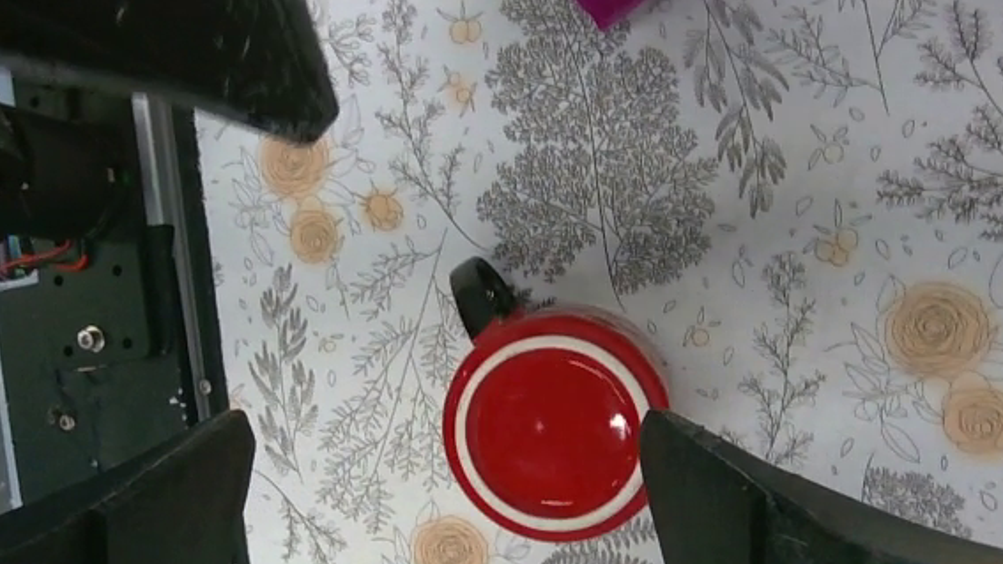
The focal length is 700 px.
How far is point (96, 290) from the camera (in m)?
0.381
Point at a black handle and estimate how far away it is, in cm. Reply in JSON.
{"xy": [483, 297], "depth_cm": 28.0}
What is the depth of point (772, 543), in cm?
8.8
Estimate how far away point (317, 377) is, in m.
0.358
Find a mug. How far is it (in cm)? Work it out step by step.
Position in the image: (551, 395)
Opposite edges: (549, 540), (561, 307)
Size in pixels = √((561 − 549)² + (540 − 307)²) = 233 px
Real size ≈ 8.3 cm
Distance = focal length × real size ÷ size in pixels = 700 × 8.3 ÷ 233 = 24.9 cm
